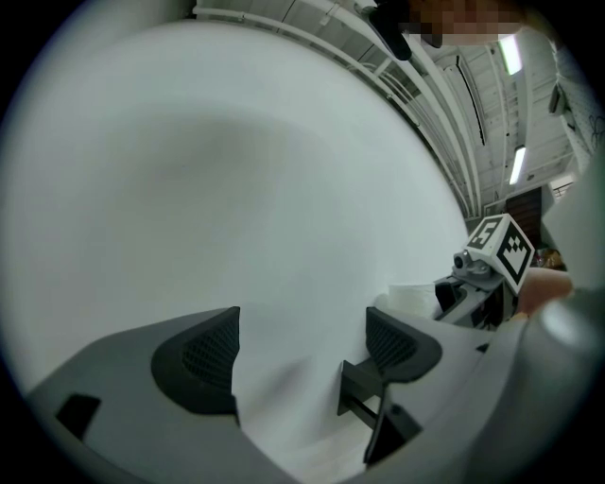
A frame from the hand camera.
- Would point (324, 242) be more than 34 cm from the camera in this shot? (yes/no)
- No.
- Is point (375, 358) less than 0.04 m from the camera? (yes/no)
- No.
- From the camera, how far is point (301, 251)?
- 15.5 cm.
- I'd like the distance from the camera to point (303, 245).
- 15.9 cm.
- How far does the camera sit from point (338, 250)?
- 17.7 cm.
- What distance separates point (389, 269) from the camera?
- 21.4 cm.
